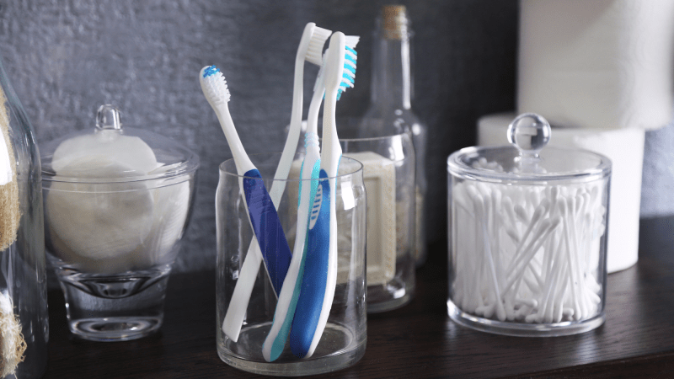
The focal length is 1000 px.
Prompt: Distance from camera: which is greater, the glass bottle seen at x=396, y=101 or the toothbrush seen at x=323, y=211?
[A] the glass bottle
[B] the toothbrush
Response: A

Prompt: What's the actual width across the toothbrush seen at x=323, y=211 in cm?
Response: 1.2 cm.

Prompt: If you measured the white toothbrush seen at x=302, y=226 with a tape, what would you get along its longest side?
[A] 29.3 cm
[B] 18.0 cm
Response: B

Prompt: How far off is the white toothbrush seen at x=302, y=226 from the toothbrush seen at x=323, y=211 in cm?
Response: 1.4 cm.

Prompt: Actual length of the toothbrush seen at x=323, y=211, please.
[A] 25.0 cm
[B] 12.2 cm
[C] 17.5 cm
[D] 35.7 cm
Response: C

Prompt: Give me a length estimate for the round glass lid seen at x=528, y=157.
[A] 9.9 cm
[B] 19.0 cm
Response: A

